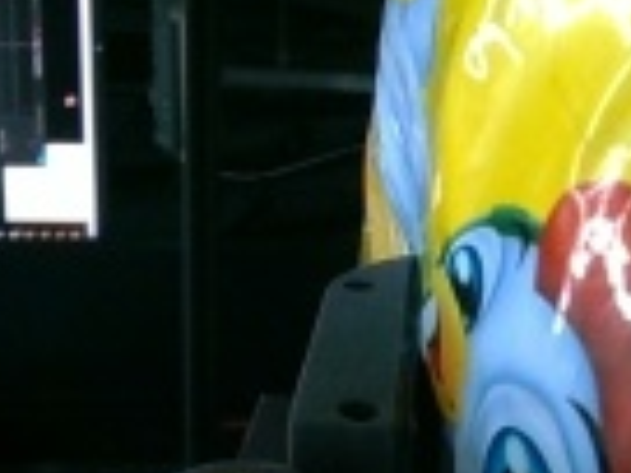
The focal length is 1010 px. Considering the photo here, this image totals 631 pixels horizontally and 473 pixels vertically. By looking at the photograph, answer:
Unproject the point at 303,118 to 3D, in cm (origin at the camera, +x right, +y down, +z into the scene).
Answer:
(-1.3, -22.0, 197.4)

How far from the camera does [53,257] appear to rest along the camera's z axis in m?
1.79

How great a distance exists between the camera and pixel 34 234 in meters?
1.78

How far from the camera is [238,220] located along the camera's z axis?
6.101 ft

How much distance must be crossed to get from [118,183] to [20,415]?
0.48 m

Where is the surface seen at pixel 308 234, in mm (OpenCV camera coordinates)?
(-6, -1, 2009)

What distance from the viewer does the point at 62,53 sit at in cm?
176.6

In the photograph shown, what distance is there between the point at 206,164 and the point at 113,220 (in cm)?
58.1

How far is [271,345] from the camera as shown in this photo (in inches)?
80.32

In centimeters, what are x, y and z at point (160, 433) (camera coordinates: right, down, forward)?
(-28.7, 37.6, 194.3)

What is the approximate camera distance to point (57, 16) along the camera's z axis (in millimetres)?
1764

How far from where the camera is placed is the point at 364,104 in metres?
1.93

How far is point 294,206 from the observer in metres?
2.00

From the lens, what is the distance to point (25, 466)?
190.7 cm
